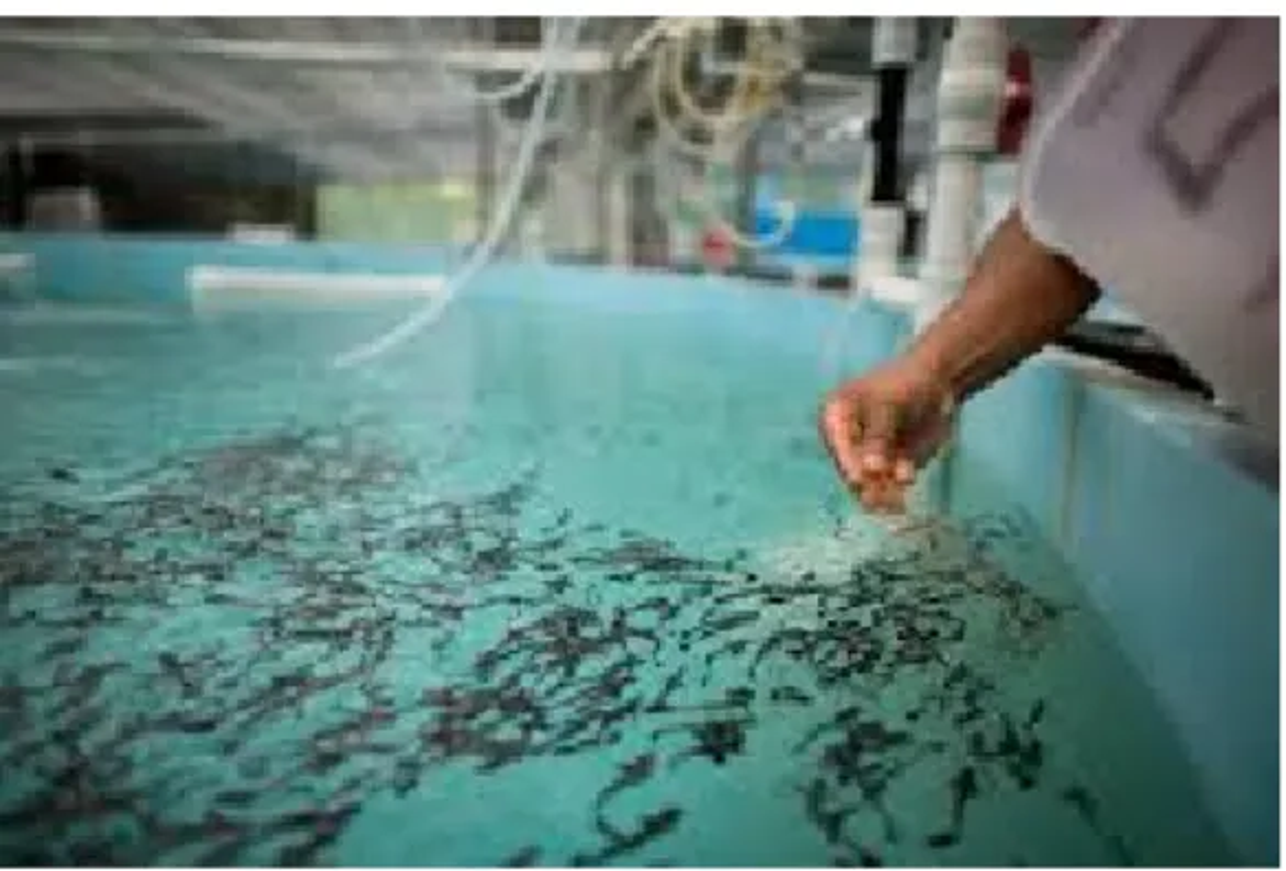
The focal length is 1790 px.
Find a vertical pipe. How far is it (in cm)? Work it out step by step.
Pixel: (961, 155)
Opposite edges: (926, 324), (983, 18)
Size in pixels = sqrt((983 - 926)^2 + (324 - 18)^2) = 311 px
Real size ≈ 42.0 cm
Distance from the camera = focal length * real size / size in pixels = 1790 * 42.0 / 311 = 241.7 cm
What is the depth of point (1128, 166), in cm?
136.5
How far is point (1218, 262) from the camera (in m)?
1.31
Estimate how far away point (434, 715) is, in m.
1.44
